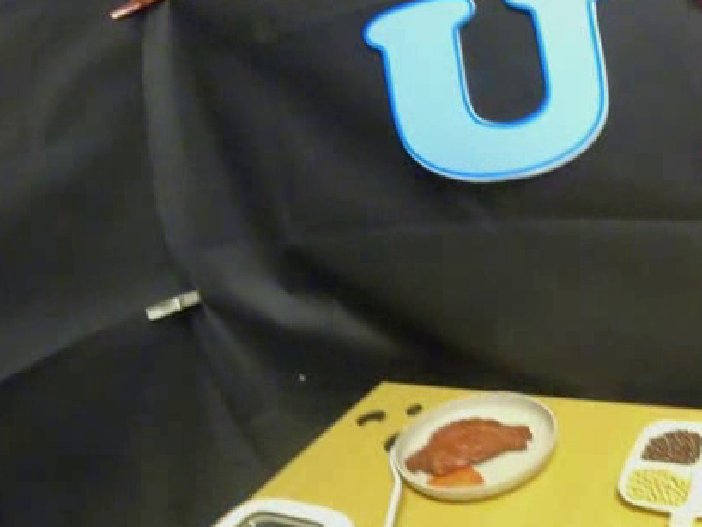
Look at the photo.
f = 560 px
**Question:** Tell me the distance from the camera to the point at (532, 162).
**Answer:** 65.3 centimetres

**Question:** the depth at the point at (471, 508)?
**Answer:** 50.4 centimetres

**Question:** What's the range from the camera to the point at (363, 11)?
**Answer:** 75.3 centimetres

